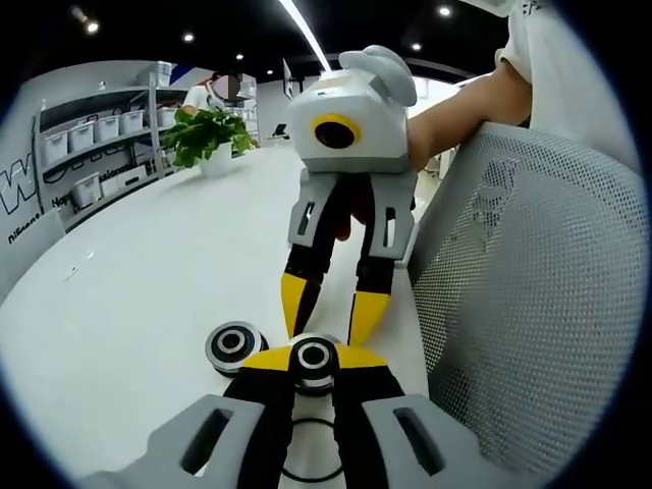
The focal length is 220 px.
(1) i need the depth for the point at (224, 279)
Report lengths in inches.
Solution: 8.5 in
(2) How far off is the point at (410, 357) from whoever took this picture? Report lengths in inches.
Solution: 5.3 in
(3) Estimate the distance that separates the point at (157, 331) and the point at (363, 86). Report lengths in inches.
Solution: 9.7 in
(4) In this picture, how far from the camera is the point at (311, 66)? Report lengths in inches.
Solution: 160.1 in
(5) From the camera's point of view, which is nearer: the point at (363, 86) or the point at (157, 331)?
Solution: The point at (363, 86)
